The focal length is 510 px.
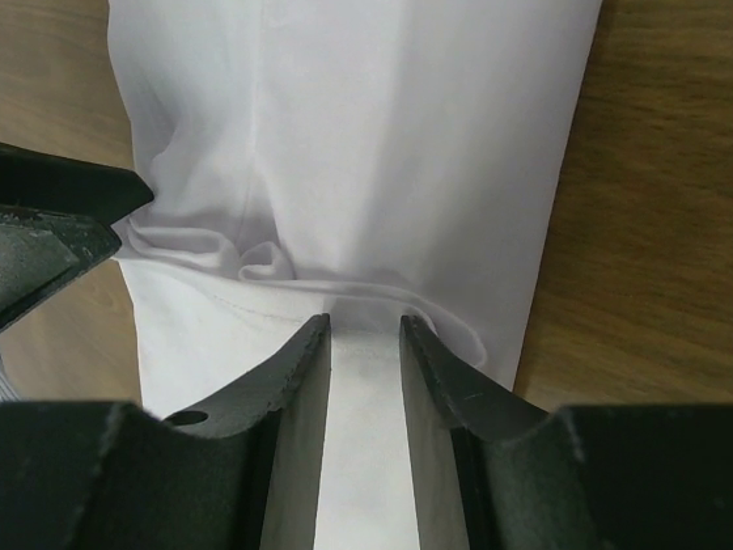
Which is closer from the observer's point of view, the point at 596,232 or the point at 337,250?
the point at 596,232

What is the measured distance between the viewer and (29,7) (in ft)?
0.937

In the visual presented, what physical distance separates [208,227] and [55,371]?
0.415 meters

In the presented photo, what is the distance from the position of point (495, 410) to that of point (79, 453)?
0.060m

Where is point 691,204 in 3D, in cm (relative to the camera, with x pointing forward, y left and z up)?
(10.0, -6.5, 1.4)

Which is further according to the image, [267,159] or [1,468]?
[267,159]

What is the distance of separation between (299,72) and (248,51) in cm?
2.4

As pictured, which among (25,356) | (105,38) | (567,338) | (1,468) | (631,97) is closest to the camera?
(1,468)

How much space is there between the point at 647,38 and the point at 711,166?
27mm

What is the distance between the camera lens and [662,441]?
0.033m

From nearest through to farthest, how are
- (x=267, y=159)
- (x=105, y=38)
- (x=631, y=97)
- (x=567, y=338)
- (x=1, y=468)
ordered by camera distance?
(x=1, y=468)
(x=631, y=97)
(x=567, y=338)
(x=267, y=159)
(x=105, y=38)

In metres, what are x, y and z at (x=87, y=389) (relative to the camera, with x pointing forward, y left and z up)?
(0.450, 0.247, -0.101)

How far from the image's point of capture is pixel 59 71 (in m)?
0.285

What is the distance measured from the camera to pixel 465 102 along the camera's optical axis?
12.2 centimetres

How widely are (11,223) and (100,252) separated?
0.084 ft

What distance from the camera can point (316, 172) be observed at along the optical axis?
0.154 meters

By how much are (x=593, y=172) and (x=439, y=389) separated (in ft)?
0.198

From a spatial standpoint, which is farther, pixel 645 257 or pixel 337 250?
pixel 337 250

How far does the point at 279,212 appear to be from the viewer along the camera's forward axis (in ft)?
0.552

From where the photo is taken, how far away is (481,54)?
11.6 cm

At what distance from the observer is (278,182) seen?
165 millimetres

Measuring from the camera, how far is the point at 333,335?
0.530 ft

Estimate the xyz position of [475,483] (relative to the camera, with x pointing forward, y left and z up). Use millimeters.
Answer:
(58, -12, -24)
